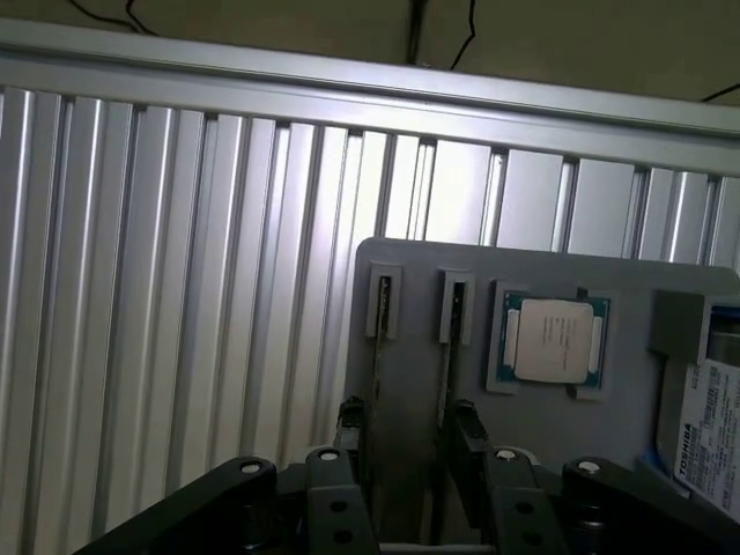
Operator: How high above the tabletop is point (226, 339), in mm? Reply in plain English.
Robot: Relative to the tabletop, the height of point (226, 339) is 0 mm.
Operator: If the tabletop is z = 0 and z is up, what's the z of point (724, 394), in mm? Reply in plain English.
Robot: Measured up from the tabletop, point (724, 394) is at 54 mm.
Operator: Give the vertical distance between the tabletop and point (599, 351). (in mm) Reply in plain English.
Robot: Point (599, 351) is 16 mm above the tabletop.
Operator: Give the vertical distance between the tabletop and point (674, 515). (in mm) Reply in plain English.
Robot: Relative to the tabletop, the height of point (674, 515) is 167 mm.
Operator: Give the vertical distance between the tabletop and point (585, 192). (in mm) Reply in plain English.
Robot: Measured up from the tabletop, point (585, 192) is at 0 mm.
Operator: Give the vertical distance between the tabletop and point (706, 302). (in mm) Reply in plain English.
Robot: Relative to the tabletop, the height of point (706, 302) is 44 mm.
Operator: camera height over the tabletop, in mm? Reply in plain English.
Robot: The camera is 248 mm above the tabletop.
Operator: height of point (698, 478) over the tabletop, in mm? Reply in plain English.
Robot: Measured up from the tabletop, point (698, 478) is at 45 mm.
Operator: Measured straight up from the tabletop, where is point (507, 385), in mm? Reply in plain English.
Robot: Point (507, 385) is 15 mm above the tabletop.
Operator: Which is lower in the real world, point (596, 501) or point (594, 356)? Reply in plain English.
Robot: Of point (596, 501) and point (594, 356), point (594, 356) is lower.
